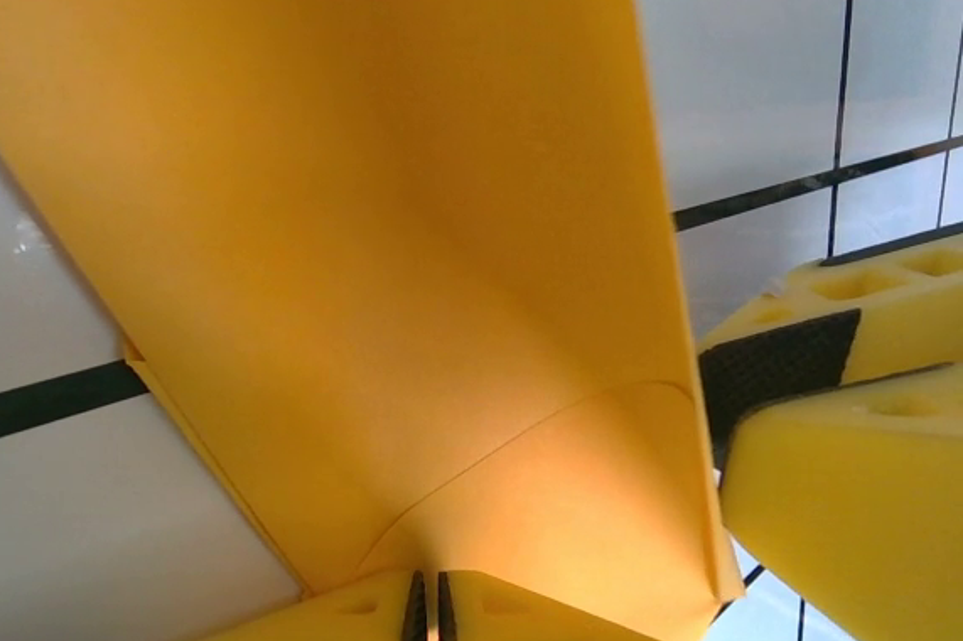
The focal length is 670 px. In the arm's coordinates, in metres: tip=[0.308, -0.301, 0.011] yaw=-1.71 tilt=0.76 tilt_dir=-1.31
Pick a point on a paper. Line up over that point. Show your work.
Paper: at (390, 252)
Where the gripper would land: (430, 599)
Offset right in the picture ≈ -0.008 m
Offset up in the picture ≈ 0.048 m
Picture right, in the arm's axes = (cos(yaw), sin(yaw)) = (cos(-1.71), sin(-1.71)) = (-0.139, -0.990)
Picture up, in the arm's axes = (-sin(yaw), cos(yaw)) = (0.990, -0.139)
Move = offset right × picture right + offset up × picture up = -0.008 × (-0.139, -0.990) + 0.048 × (0.990, -0.139) = (0.049, 0.001) m
Target = tip + move = (0.308, -0.301) + (0.049, 0.001) = (0.357, -0.300) m
Distance to move = √(0.049² + 0.001²) = 0.049 m
Lined up before moving (within 0.02 m)? 0.049 ≥ 0.02, so no
